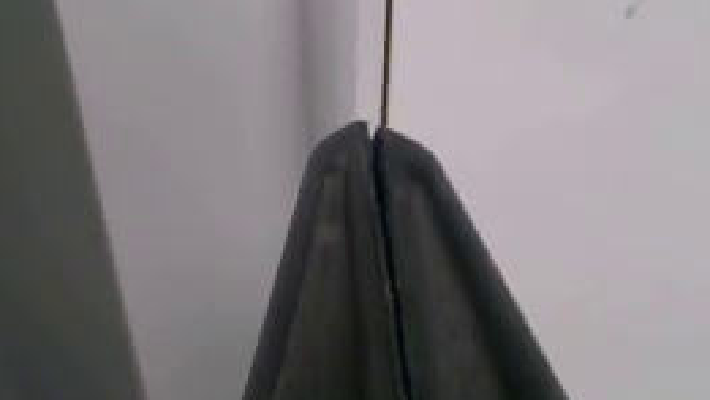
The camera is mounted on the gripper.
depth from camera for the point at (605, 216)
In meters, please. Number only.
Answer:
0.347
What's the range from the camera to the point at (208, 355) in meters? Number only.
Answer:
0.739
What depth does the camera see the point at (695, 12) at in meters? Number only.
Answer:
0.290
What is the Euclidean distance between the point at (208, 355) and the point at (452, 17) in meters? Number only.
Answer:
0.518
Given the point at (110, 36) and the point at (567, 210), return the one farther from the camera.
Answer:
point at (110, 36)
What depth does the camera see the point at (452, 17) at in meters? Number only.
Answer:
0.281
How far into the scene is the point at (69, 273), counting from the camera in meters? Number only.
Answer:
0.516
